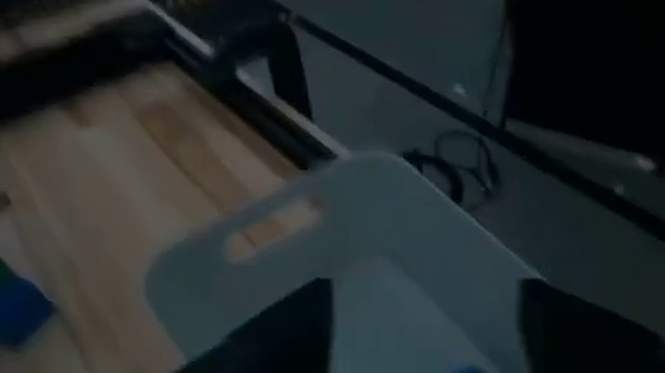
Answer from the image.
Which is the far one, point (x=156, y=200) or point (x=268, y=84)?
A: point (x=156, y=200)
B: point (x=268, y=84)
B: point (x=268, y=84)
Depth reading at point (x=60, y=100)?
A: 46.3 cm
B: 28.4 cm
A: 46.3 cm
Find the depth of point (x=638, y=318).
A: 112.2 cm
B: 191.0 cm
A: 112.2 cm
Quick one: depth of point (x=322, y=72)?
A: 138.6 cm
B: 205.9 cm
B: 205.9 cm
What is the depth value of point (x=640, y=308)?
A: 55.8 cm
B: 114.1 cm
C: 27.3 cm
B: 114.1 cm
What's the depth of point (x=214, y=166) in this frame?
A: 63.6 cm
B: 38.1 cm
B: 38.1 cm
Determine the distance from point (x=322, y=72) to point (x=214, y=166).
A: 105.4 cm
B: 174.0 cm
B: 174.0 cm
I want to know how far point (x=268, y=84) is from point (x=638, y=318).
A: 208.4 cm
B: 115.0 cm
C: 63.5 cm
B: 115.0 cm
